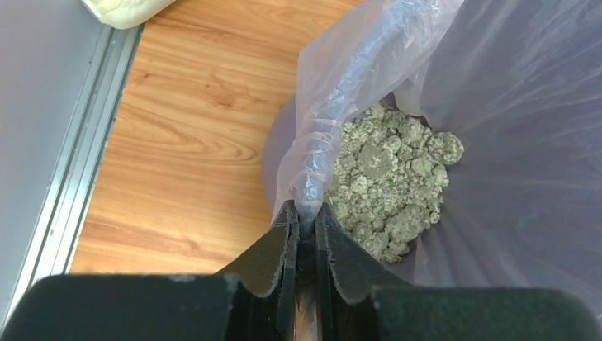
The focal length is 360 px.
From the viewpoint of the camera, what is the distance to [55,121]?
39.4 cm

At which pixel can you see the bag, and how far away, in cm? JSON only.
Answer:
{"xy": [352, 73], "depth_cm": 12.4}

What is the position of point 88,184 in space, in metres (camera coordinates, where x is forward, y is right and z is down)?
(0.399, -0.234, 0.016)

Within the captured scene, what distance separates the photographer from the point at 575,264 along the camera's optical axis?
9.74 inches

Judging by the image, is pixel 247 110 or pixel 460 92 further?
pixel 247 110

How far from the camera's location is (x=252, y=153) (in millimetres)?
420

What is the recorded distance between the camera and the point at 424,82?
32.5cm

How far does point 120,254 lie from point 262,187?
0.165 meters

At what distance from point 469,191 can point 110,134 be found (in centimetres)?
38.6

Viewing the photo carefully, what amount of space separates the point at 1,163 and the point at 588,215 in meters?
0.481

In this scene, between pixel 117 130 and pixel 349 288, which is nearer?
pixel 349 288

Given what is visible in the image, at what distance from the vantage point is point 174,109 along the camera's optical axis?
0.410 metres

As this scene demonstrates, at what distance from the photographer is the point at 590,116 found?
0.250 m

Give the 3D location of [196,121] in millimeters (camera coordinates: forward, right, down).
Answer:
(412, -120, -56)

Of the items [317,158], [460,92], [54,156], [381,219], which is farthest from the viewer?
[54,156]

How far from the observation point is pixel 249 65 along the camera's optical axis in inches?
17.04

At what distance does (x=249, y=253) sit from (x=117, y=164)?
353 mm

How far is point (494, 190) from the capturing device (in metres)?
0.333
